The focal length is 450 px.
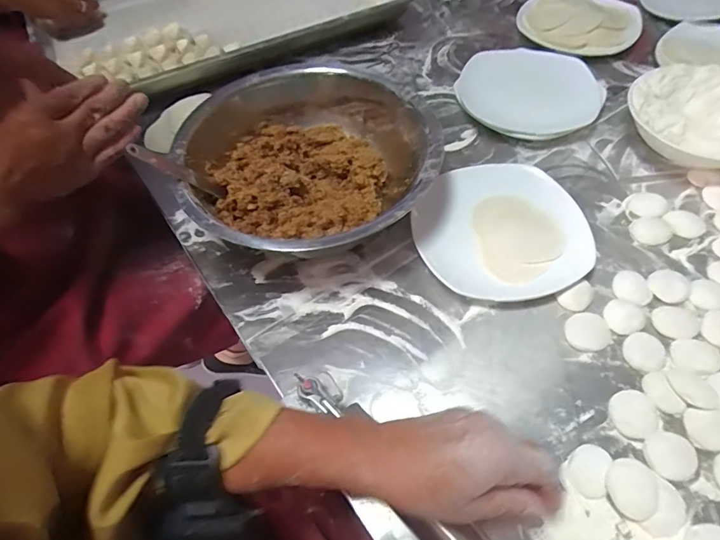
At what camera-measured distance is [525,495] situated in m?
0.285

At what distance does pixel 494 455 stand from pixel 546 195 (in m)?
0.318

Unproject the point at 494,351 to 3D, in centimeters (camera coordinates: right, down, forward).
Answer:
(12.7, 7.6, 42.2)

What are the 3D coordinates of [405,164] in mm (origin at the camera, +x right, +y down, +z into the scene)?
(53, -125, 527)

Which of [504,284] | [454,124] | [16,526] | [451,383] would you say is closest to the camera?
[16,526]

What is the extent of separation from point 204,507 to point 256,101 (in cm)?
46.5

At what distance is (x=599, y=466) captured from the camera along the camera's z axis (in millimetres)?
353

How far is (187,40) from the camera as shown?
0.732 meters

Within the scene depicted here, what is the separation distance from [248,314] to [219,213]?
4.78 inches

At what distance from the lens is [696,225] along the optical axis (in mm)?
482

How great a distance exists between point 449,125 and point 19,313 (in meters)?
0.560

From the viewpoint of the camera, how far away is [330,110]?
60.3cm

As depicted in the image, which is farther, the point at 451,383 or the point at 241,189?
the point at 241,189

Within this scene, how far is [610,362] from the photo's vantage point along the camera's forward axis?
406 millimetres

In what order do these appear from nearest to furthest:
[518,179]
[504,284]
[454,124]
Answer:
[504,284]
[518,179]
[454,124]

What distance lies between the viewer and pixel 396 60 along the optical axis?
0.691 m

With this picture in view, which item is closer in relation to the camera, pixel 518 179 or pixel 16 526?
pixel 16 526

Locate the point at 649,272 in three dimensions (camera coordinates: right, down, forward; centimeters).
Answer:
(29.3, 0.3, 45.3)

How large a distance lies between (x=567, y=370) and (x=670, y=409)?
83mm

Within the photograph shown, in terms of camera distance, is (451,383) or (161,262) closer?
(451,383)

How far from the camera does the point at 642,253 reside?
1.536ft

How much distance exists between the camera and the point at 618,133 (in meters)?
0.578

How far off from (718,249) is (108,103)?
2.108ft
